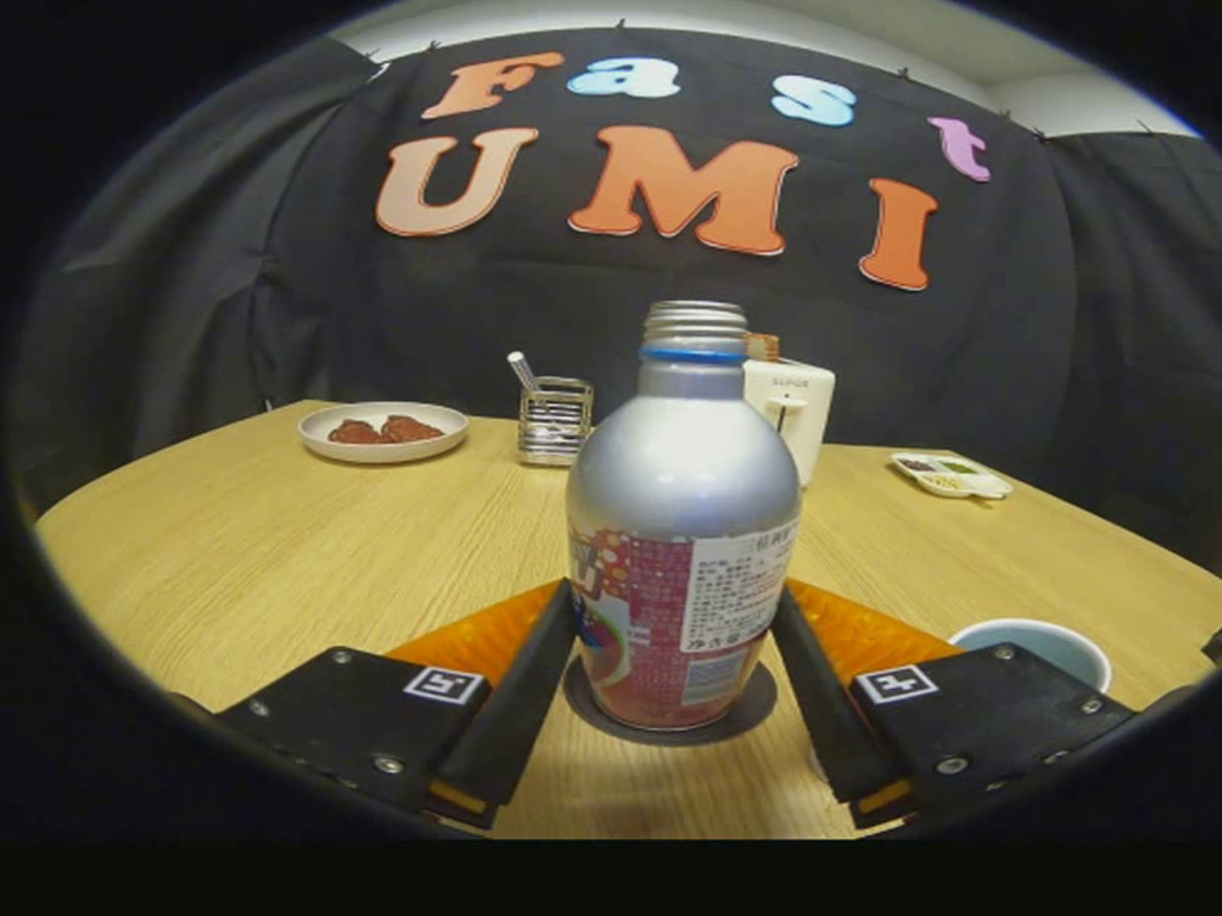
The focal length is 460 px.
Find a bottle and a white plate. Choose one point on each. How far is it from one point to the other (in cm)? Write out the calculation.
Bottle: pixel (685, 483), depth ≈ 10.5 cm
White plate: pixel (379, 450), depth ≈ 42.0 cm
Offset across the image ≈ 30.4 cm
Depth offset = 42.0 - 10.5 = 31.5 cm
Straight-line distance = √(offset across the image² + depth offset²) = √(30.4² + 31.5²) = 43.8 cm
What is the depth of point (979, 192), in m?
0.714
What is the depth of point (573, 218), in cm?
76.7
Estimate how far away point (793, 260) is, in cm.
78.6
